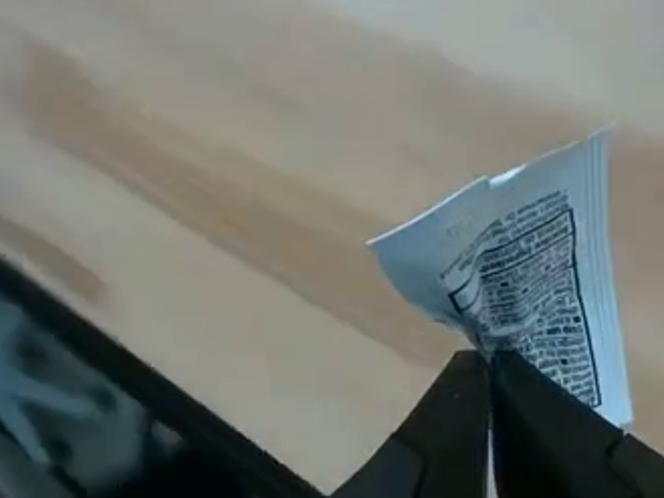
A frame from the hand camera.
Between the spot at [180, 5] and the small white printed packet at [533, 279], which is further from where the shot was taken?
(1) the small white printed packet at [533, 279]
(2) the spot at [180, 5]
(2)
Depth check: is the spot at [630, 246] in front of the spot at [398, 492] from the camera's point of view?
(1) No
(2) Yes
(1)
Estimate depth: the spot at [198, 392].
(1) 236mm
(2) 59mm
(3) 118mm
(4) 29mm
(1)
